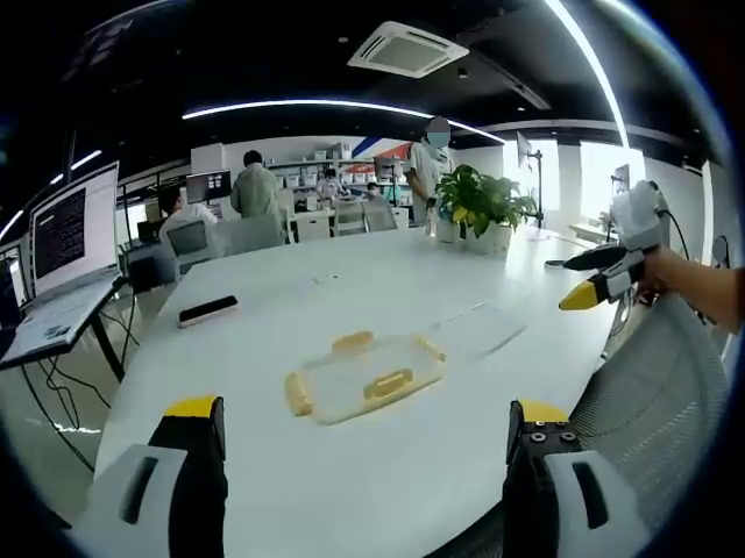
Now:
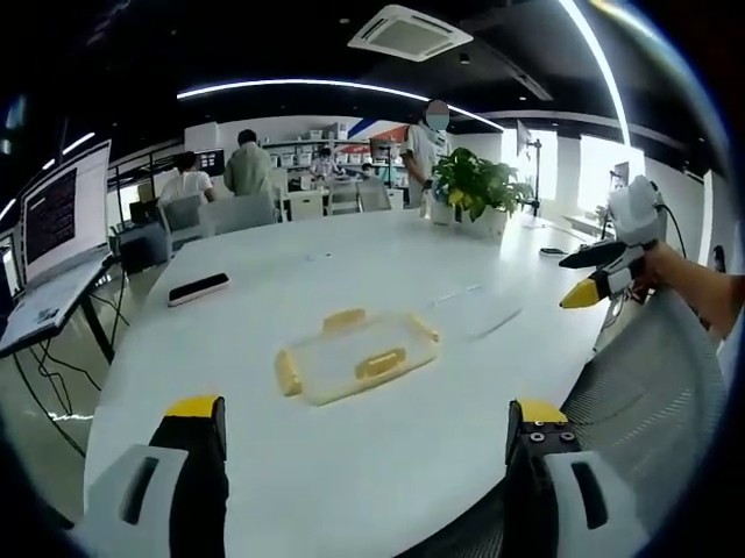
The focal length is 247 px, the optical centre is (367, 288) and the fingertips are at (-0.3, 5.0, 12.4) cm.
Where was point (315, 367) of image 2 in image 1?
[325, 389]
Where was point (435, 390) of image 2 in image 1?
[442, 408]
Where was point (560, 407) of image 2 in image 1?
[568, 416]
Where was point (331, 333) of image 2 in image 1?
[339, 355]
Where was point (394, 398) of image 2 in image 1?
[401, 418]
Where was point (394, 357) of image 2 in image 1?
[401, 377]
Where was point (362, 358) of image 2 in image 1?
[370, 379]
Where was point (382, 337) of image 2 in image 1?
[389, 359]
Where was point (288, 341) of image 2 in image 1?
[297, 363]
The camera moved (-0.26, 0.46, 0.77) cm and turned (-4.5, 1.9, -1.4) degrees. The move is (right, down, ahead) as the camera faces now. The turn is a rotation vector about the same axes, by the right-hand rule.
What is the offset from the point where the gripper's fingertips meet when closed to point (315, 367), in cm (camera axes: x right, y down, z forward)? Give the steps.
Same point in image 1: (325, 389)
Lens distortion: small
Without the rotation = (325, 389) rotated by (4.5, -1.9, 1.4) degrees = (316, 366)
Disparity in x = 316 - 315 = 1 px, too small to triangulate
Estimated depth ~ 27.5 cm
Right of the camera ~ -6.1 cm
Down from the camera ~ 9.4 cm
Offset = (right, down, depth) - fingertips = (-6.1, 9.4, 27.5) - (-0.3, 5.0, 12.4) = (-5.8, 4.4, 15.1) cm
Is that point where the fingertips would close? no
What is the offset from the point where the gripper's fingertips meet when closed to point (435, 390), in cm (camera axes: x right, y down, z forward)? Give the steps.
Same point in image 1: (442, 408)
Lens distortion: too large to triangulate
Estimated depth ~ 24.2 cm
Right of the camera ~ 7.3 cm
Down from the camera ~ 10.9 cm
Offset = (right, down, depth) - fingertips = (7.3, 10.9, 24.2) - (-0.3, 5.0, 12.4) = (7.6, 5.9, 11.8) cm
Is that point where the fingertips would close? no
